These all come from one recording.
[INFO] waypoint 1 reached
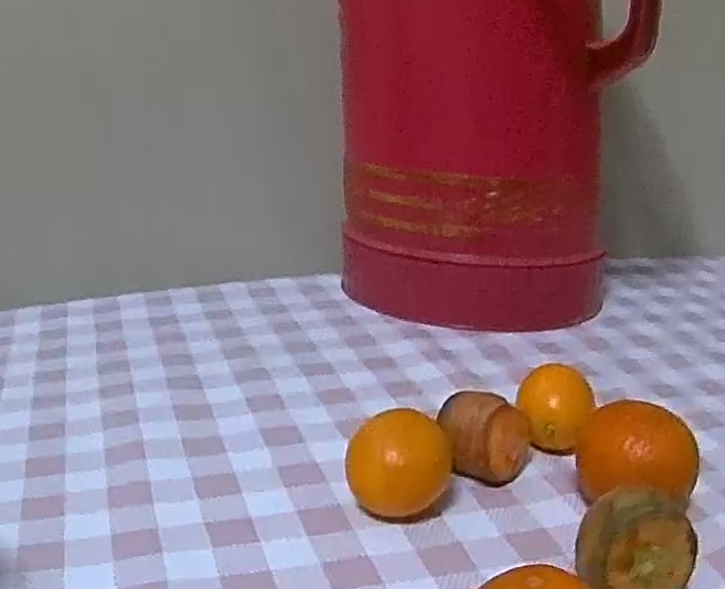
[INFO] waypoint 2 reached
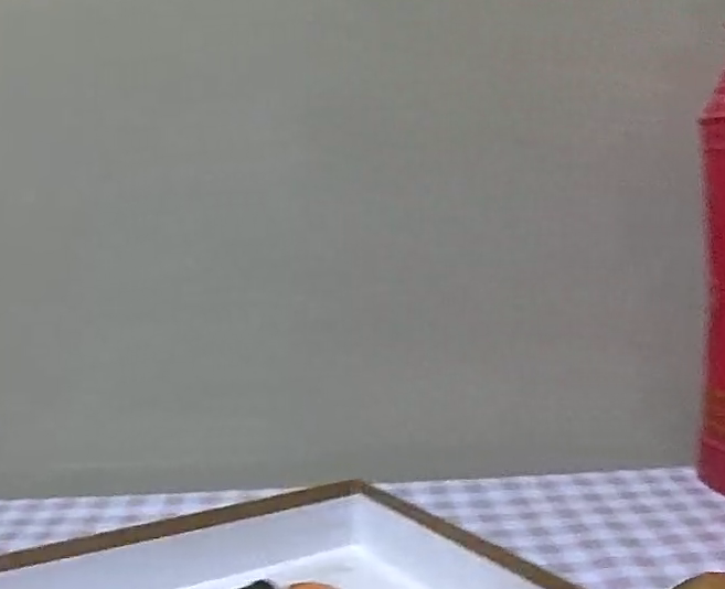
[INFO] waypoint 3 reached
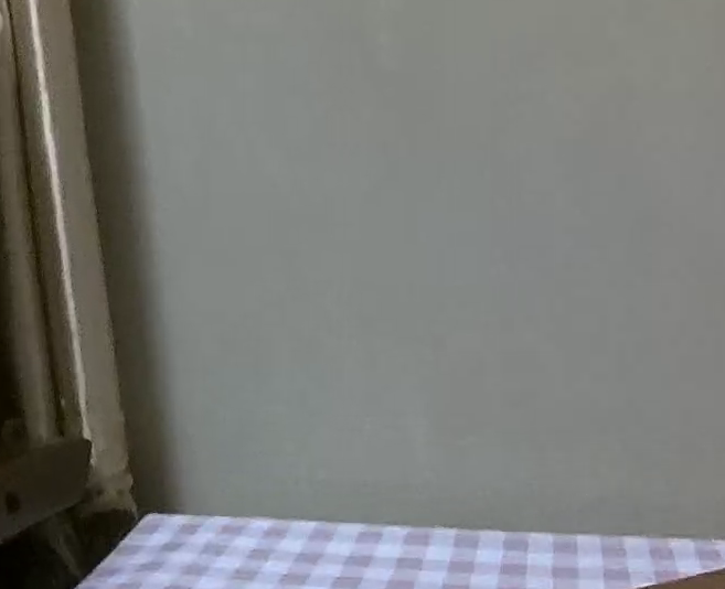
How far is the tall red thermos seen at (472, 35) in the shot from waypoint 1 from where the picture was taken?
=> Approximately 15.3 inches.
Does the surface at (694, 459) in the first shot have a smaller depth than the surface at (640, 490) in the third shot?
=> Yes.
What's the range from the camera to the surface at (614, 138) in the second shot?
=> Approximately 27.0 inches.
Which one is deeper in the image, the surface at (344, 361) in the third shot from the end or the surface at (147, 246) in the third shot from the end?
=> The surface at (147, 246) in the third shot from the end.
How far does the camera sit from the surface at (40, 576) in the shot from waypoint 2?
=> Approximately 16.3 inches.
